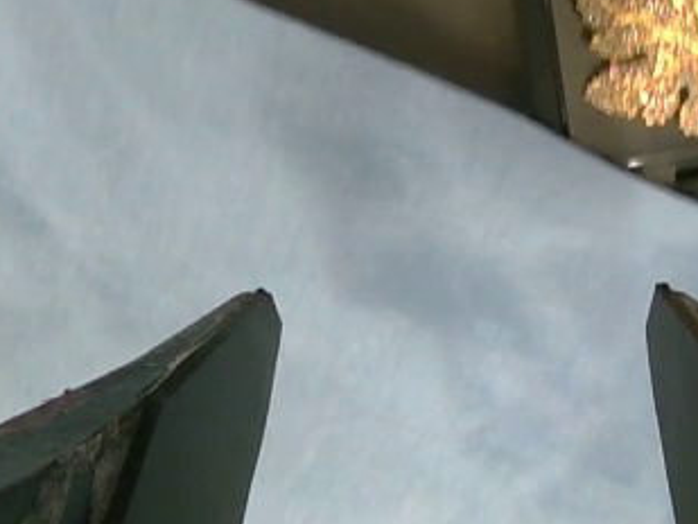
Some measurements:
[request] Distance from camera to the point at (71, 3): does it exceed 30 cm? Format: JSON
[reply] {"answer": false}
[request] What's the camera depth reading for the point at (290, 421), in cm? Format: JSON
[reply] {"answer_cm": 23}
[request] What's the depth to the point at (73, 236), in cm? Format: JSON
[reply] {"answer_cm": 21}
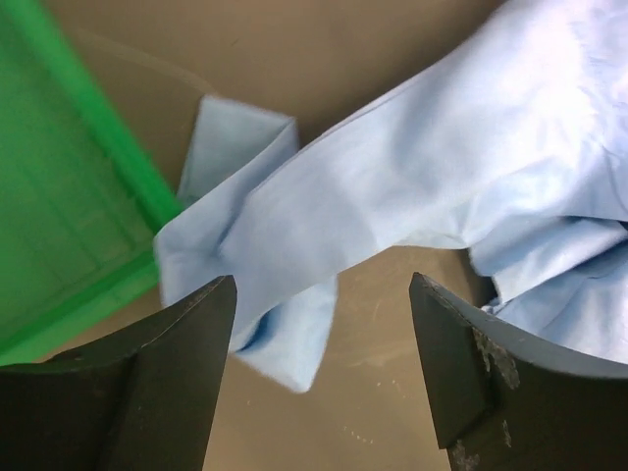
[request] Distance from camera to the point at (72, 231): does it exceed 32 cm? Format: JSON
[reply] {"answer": false}
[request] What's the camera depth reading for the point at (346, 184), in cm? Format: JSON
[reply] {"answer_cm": 19}
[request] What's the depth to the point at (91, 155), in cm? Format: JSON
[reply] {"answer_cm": 23}
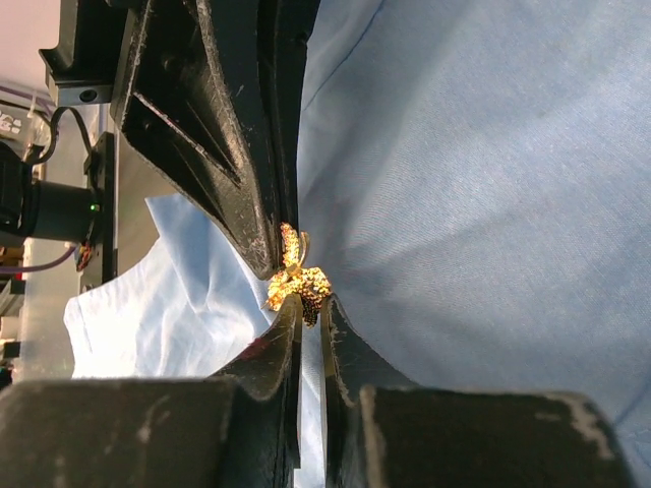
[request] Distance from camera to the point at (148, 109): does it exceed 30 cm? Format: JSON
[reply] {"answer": false}
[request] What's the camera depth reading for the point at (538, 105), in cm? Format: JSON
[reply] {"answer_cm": 12}
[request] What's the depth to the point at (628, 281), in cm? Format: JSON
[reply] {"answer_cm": 10}
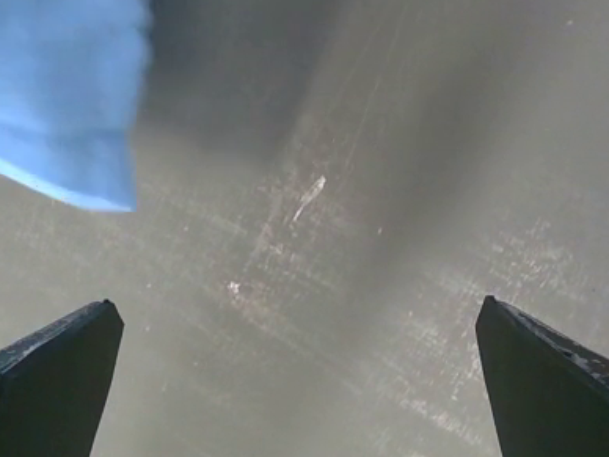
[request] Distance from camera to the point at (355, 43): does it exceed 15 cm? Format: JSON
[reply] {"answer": true}
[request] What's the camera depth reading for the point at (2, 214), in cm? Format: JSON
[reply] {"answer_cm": 34}
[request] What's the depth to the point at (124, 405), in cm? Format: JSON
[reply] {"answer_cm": 34}
